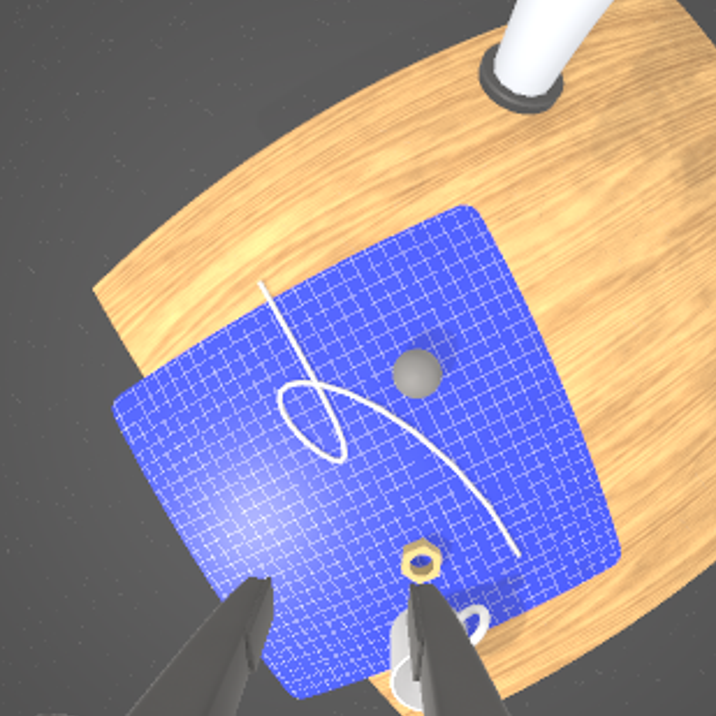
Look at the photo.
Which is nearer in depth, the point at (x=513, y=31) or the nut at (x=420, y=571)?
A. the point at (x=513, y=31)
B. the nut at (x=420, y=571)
A
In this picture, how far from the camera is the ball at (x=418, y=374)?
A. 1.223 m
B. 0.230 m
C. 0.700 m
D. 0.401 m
D
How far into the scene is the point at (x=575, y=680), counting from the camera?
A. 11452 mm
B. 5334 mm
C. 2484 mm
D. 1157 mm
D
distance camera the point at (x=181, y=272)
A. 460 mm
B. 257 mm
A
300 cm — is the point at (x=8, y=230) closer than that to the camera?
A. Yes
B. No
A
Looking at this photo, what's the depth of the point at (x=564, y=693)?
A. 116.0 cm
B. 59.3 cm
A
